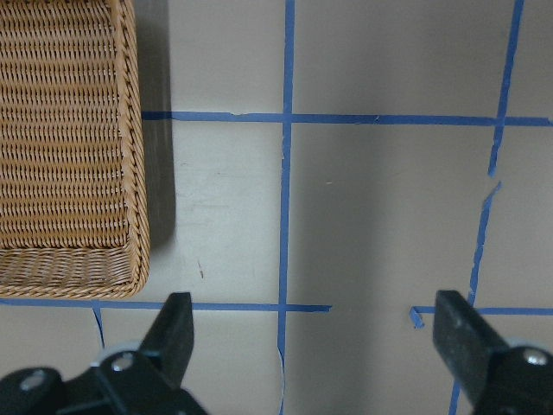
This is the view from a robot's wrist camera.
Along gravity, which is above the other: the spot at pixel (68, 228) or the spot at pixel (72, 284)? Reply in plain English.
The spot at pixel (72, 284) is higher.
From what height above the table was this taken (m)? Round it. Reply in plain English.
It's 0.46 metres up.
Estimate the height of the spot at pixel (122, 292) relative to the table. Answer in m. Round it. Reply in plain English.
It's 0.06 metres up.
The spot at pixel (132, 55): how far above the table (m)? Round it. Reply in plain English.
It's 0.06 metres up.
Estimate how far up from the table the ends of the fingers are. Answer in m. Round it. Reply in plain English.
The drop is 0.32 metres.
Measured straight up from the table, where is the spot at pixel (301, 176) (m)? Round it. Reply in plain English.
It's 0.00 metres up.
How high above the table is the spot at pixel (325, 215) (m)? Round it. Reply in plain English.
Its height is 0.00 metres.
